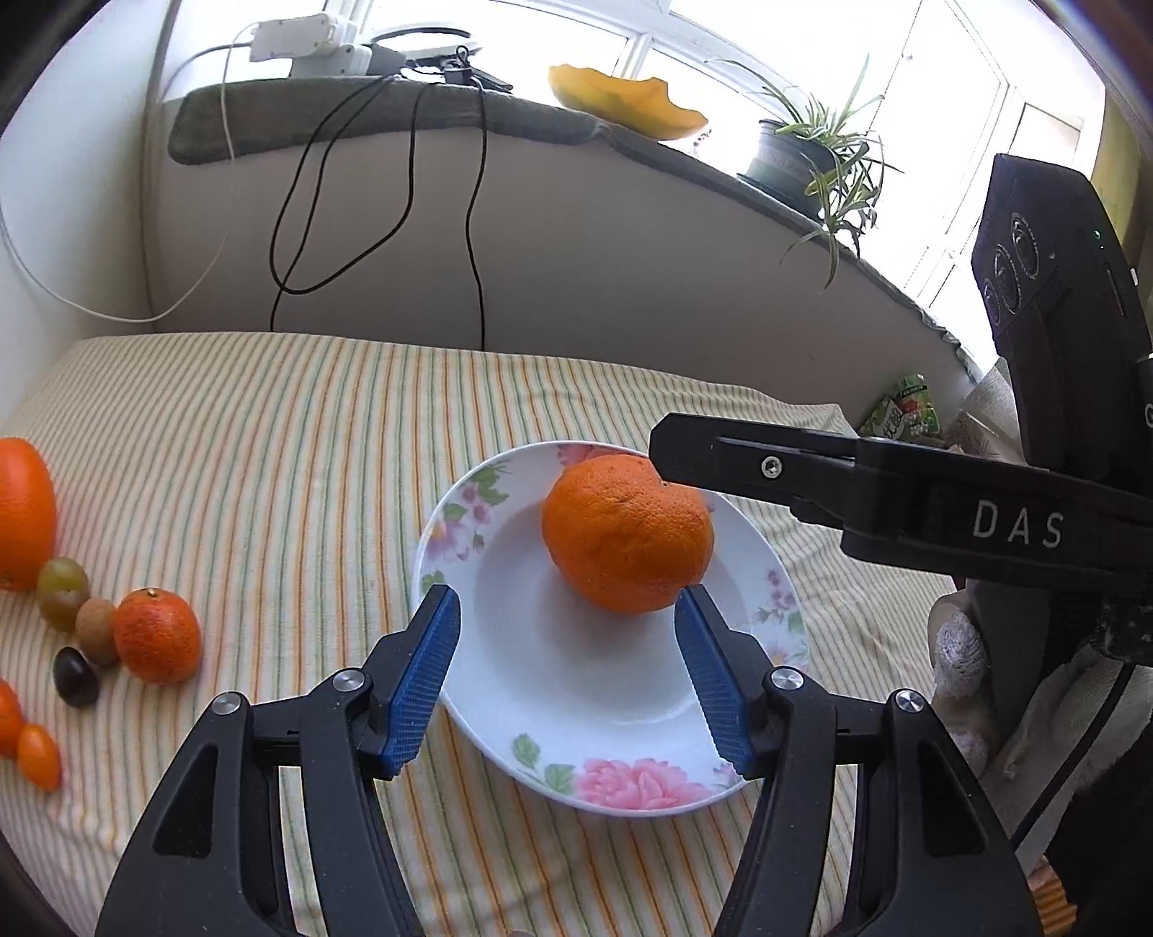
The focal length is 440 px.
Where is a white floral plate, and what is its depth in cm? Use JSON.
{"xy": [578, 698], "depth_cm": 16.0}
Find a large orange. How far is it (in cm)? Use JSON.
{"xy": [630, 538], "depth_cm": 15.8}
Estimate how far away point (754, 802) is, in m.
0.145
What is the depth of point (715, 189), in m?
0.382
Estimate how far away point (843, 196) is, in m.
0.331
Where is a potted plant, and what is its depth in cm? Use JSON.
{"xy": [811, 148], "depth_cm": 34.3}
